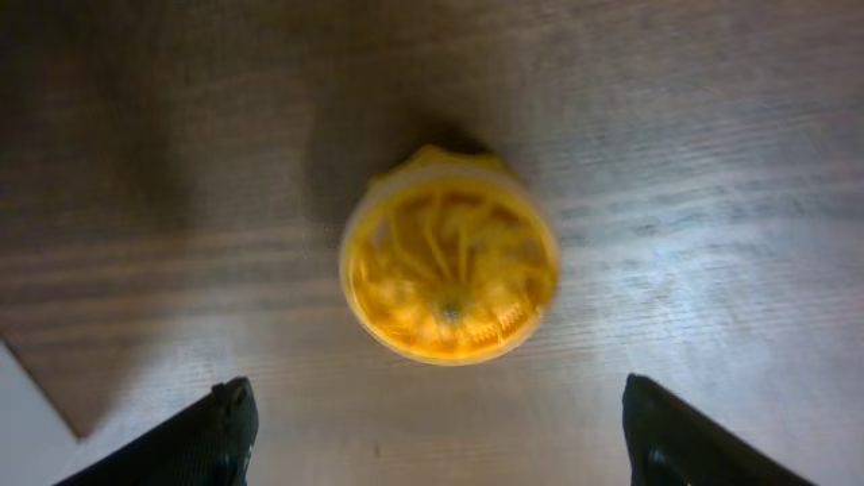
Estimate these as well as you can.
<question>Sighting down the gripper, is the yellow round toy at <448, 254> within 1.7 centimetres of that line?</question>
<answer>no</answer>
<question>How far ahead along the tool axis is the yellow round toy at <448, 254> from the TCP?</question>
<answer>about 0.6 inches</answer>
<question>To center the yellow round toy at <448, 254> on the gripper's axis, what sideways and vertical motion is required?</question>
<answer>0.2 inches to the right and 1.1 inches up</answer>
